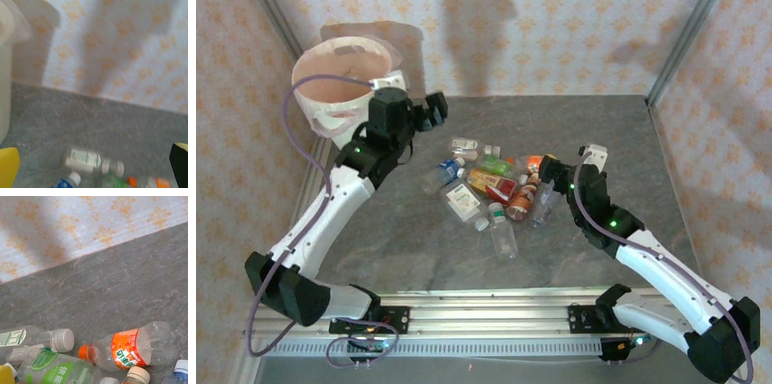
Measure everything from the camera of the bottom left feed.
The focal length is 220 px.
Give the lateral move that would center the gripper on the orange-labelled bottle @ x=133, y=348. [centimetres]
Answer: right by 1.3
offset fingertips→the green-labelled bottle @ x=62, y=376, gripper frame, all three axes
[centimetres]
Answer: left by 8.9, down by 17.4 and forward by 16.4
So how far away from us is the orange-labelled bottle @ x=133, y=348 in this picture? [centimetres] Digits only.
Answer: 31.0
